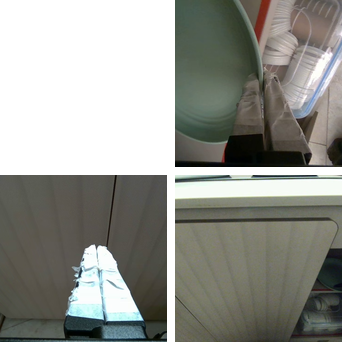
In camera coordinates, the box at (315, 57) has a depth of 32.5 cm.
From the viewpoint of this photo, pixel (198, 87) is 18.9 cm away.
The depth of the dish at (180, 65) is 18.6 cm.
